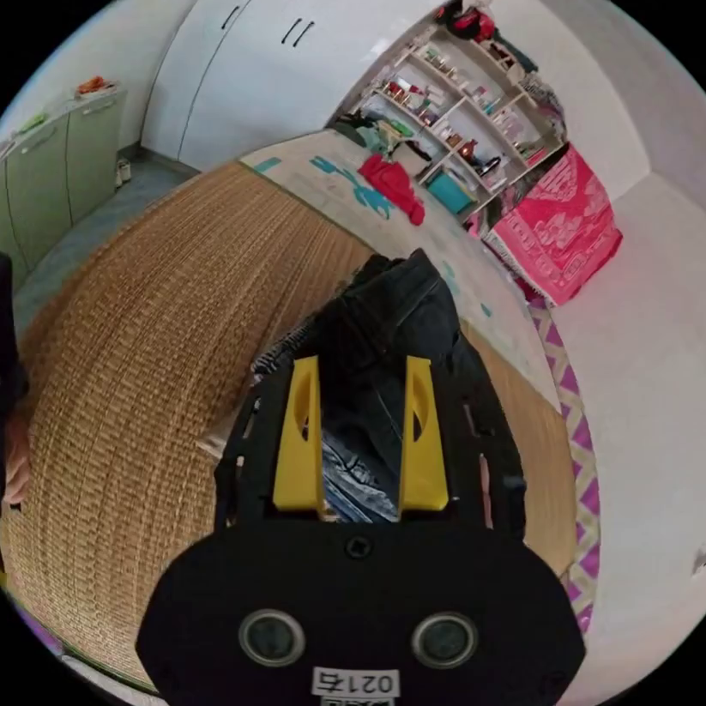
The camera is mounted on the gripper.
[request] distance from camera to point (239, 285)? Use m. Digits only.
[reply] 0.519
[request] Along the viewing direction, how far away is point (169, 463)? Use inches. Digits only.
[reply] 12.6
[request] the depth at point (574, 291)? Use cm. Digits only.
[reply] 166.6
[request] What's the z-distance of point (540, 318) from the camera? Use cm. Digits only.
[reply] 192.6
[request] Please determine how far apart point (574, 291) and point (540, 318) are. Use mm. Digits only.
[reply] 454
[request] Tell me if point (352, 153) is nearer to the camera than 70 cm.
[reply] Nope.
